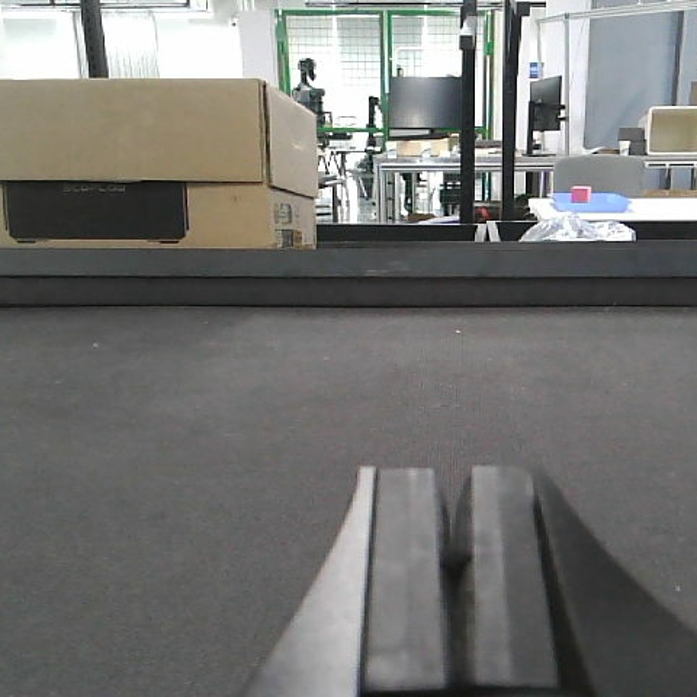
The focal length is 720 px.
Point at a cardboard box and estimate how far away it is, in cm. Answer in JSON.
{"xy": [201, 160], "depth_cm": 93.0}
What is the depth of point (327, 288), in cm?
94.3
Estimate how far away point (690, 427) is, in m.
0.575
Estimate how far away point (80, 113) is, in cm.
92.4
